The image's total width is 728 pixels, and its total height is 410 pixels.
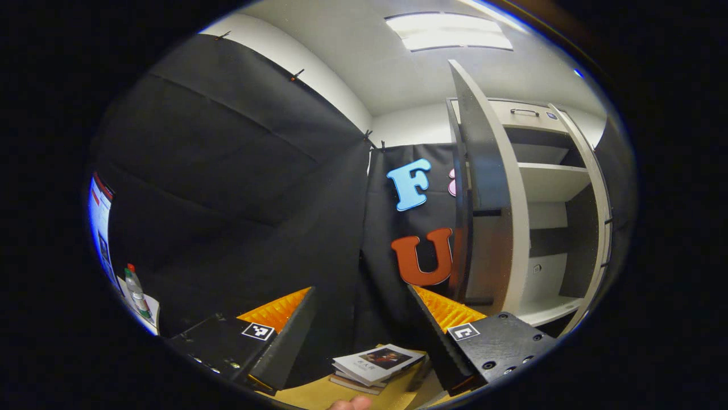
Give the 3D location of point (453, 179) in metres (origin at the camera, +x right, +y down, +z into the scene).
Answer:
(0.542, -0.193, 0.991)

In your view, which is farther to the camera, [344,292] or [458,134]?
[344,292]

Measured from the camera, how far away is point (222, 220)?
1.575ft

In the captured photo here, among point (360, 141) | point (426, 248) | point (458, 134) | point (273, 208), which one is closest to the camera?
point (458, 134)

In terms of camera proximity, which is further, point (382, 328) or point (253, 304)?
point (382, 328)

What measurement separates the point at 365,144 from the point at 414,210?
621 mm

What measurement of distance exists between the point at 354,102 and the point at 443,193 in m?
1.61

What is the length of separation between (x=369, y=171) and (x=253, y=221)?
868 millimetres

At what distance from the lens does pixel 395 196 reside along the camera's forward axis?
111.6 cm

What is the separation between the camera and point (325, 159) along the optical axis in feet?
2.95

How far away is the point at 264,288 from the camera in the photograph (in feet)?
1.82

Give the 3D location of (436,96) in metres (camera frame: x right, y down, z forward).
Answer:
(0.862, -1.483, 1.633)

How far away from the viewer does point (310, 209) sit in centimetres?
79.1

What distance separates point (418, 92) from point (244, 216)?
2.17 meters

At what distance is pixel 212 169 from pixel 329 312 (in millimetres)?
855

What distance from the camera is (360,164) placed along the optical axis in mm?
1130

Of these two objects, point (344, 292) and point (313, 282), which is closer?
point (313, 282)

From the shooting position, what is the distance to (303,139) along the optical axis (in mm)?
765

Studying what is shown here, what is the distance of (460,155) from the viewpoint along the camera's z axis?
1.373ft

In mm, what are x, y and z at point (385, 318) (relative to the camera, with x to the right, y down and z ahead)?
(138, 755, 908)

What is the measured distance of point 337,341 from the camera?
0.73 meters

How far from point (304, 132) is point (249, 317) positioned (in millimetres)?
863

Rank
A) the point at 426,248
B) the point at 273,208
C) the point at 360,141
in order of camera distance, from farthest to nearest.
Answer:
the point at 360,141, the point at 426,248, the point at 273,208
